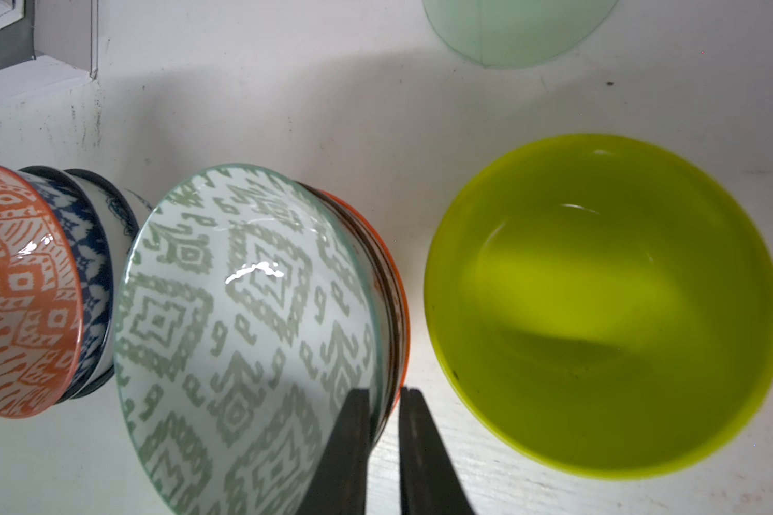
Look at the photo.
Distance of the lime green bowl near x=604, y=305 from the gripper fingertips? ~4.7 inches.
